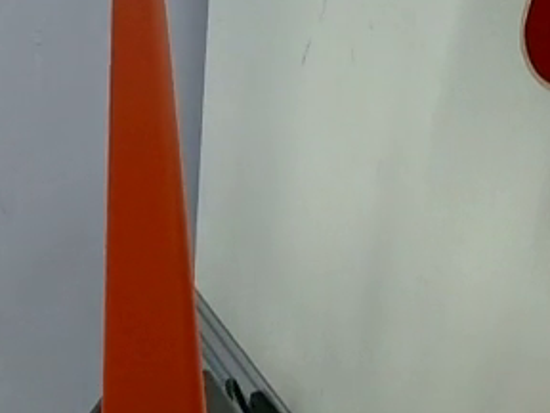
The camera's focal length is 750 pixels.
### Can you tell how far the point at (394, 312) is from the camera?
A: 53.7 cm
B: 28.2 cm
A

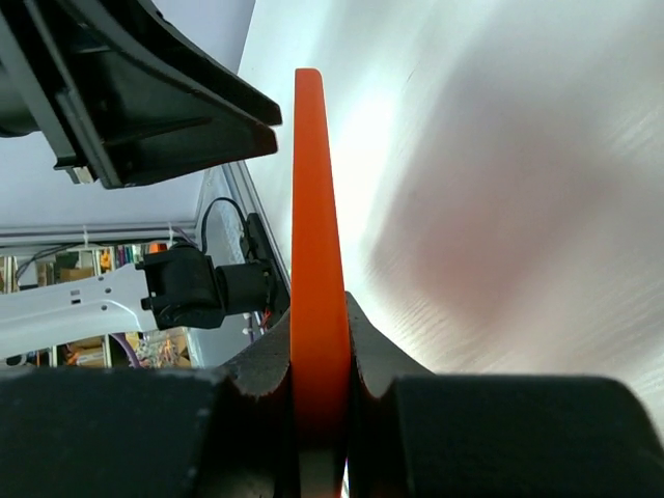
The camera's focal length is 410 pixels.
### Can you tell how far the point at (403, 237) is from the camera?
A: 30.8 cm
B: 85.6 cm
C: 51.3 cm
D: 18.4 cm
A

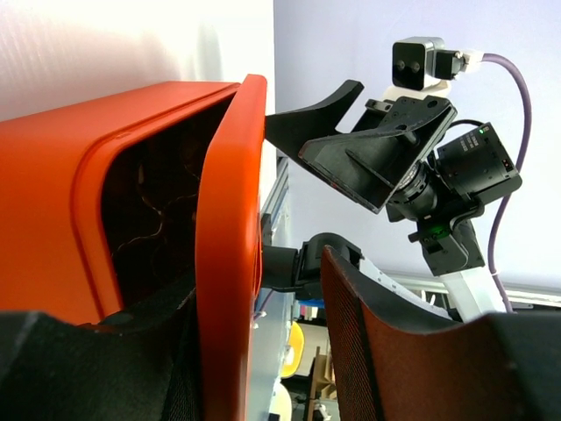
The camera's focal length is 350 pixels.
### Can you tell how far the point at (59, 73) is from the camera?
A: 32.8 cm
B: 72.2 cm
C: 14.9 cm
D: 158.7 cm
C

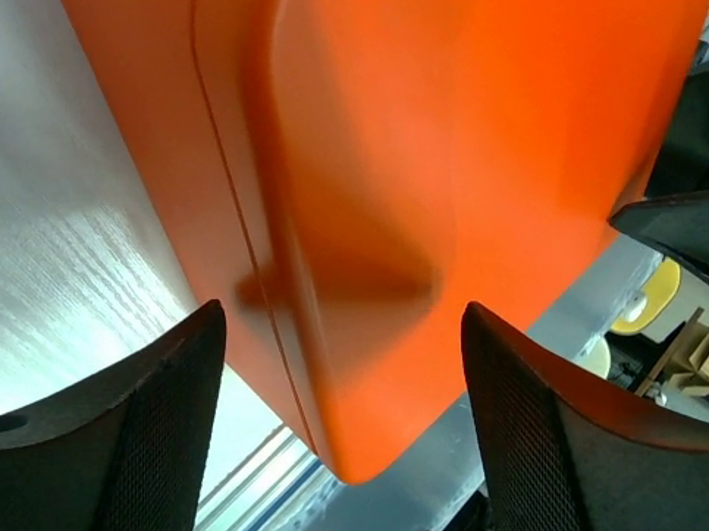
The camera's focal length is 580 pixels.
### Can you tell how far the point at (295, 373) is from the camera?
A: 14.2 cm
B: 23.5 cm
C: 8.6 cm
A

